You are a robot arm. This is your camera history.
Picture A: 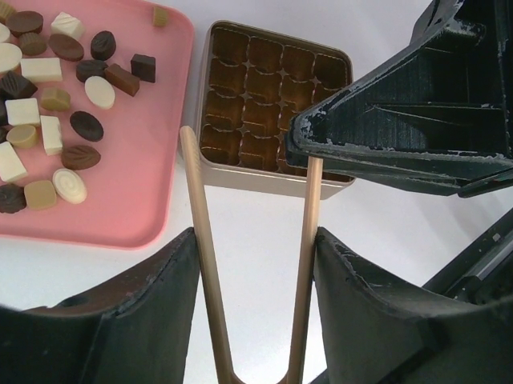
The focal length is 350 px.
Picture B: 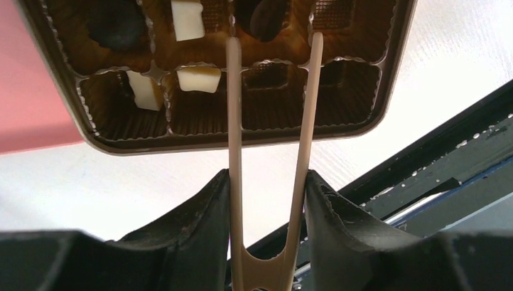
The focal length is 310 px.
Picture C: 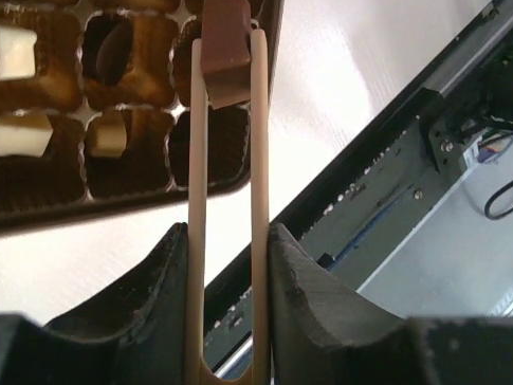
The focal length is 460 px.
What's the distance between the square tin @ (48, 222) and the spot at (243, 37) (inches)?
4.8 inches.
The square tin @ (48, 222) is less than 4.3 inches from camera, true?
No.
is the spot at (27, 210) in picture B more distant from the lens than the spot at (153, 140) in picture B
Yes.
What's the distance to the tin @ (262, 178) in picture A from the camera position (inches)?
14.4 inches.
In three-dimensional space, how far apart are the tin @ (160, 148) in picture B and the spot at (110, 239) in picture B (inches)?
7.8 inches.
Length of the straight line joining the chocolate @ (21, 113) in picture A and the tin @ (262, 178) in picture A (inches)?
9.7 inches.
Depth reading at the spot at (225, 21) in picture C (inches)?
5.6 inches.
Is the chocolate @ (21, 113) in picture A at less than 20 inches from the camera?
Yes.
